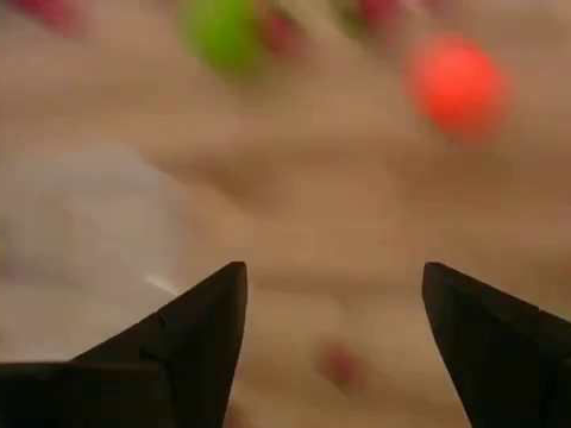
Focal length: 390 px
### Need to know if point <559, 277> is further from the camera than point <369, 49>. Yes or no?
no

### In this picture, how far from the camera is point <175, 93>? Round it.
roughly 0.35 m

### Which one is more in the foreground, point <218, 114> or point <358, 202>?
point <358, 202>

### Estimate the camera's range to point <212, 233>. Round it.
roughly 0.33 m

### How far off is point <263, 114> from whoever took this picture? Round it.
roughly 0.31 m

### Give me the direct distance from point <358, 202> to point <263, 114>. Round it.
roughly 0.10 m

